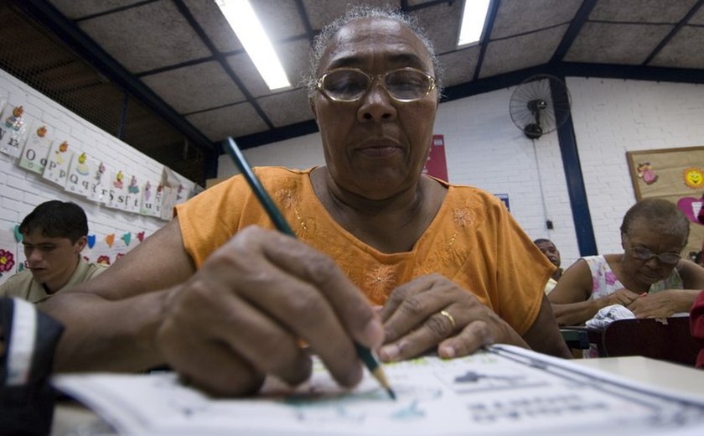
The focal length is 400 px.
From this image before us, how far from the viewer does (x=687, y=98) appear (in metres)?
4.77

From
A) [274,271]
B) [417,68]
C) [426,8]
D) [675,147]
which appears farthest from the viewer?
[675,147]

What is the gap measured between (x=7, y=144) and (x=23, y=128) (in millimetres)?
159

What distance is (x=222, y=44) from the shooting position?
3396 millimetres

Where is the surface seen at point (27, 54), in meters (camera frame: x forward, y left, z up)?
(2.70, 2.19, 1.10)

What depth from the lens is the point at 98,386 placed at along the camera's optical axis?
0.27 meters

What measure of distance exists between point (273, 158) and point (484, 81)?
2.88 m

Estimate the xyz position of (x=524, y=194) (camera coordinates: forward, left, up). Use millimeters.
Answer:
(4727, -2035, 272)

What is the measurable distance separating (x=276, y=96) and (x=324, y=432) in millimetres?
4424

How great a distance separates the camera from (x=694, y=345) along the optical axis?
4.96 feet

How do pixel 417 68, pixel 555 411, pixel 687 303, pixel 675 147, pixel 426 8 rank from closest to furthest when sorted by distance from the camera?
pixel 555 411 < pixel 417 68 < pixel 687 303 < pixel 426 8 < pixel 675 147

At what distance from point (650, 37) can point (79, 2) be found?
5.37 meters

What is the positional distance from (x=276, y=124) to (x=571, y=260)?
376cm

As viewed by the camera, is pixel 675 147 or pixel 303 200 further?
pixel 675 147

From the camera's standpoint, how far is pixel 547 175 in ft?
15.5

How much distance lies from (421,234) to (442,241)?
55 millimetres

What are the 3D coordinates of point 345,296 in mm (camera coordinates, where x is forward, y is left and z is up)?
(357, 6, -70)

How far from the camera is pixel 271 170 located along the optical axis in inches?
42.9

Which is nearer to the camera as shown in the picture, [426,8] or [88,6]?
[88,6]

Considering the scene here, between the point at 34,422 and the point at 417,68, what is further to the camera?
the point at 417,68

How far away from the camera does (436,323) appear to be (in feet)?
1.95

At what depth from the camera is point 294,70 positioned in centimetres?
393

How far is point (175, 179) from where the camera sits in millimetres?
4359
